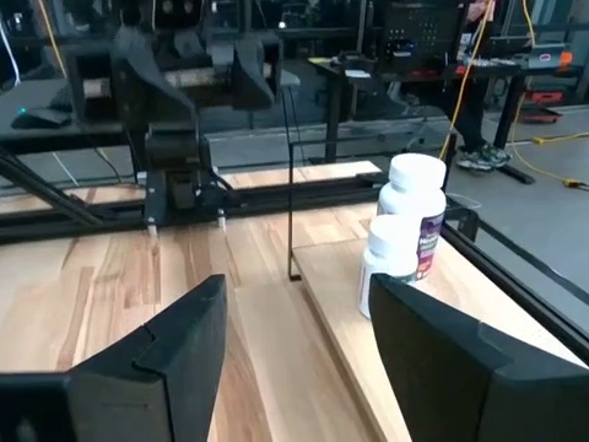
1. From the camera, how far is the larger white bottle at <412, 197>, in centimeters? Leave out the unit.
37.6
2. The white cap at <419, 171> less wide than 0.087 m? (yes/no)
yes
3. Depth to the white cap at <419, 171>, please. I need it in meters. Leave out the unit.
0.377
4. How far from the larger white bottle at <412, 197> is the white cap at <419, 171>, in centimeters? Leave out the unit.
2.5
